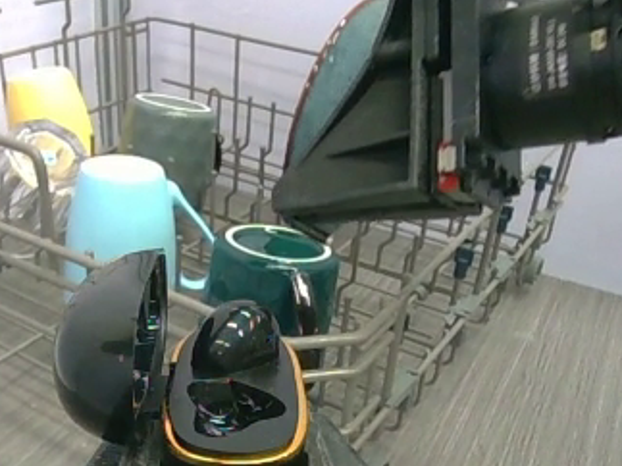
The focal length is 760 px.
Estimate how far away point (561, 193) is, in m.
0.676
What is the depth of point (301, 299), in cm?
44.7
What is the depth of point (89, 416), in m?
0.104
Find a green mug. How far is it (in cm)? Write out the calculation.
Location: (272, 264)
Edge pixels: (210, 266), (335, 291)
Size in pixels = sqrt((335 - 210)**2 + (291 - 266)**2) = 127 px
Physical size ~ 8.0 cm
Distance from the camera = focal length * physical size / size in pixels = 760 * 8.0 / 127 = 47.9 cm
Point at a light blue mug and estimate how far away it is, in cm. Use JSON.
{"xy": [126, 201], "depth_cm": 51.1}
